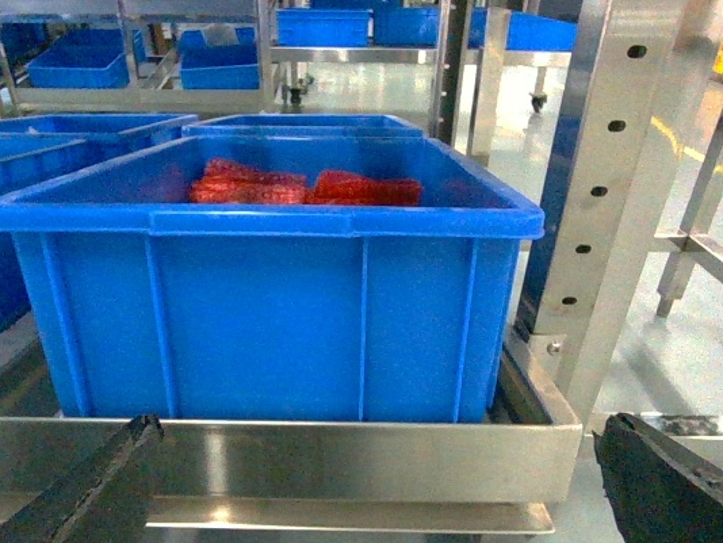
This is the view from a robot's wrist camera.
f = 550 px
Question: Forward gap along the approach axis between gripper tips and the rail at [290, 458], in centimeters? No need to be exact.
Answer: 20 cm

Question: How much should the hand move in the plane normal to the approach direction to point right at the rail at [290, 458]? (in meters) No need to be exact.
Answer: 0.04 m left / 0.21 m down

